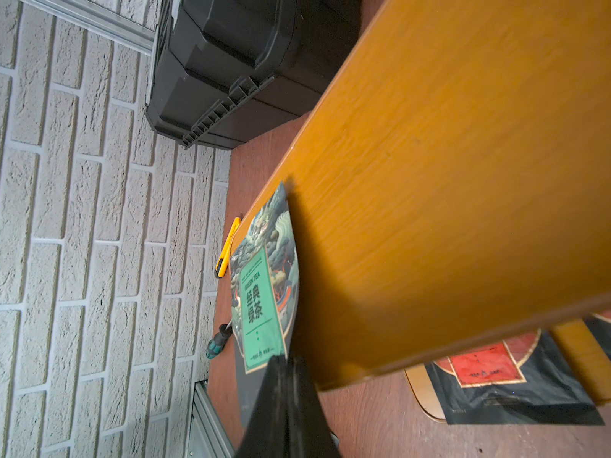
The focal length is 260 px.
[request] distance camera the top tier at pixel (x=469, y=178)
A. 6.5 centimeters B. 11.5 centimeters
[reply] A
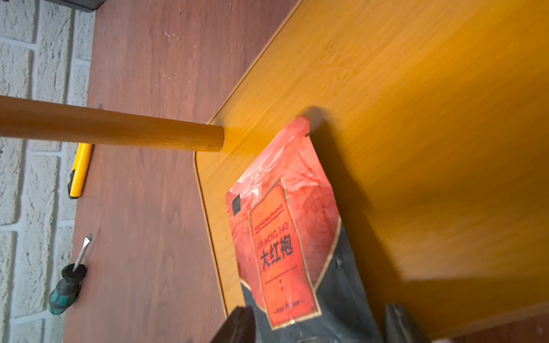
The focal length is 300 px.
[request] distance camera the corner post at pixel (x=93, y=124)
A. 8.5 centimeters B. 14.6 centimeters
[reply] B
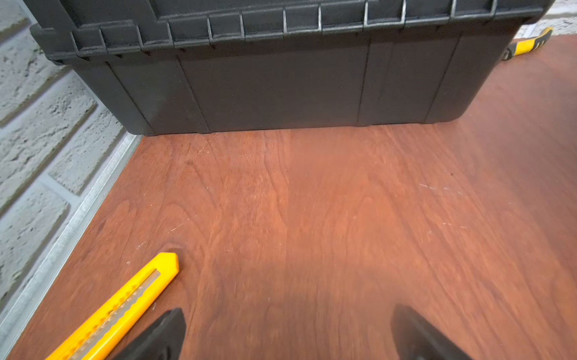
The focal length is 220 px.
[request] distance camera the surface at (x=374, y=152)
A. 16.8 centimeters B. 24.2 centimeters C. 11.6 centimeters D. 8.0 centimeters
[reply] B
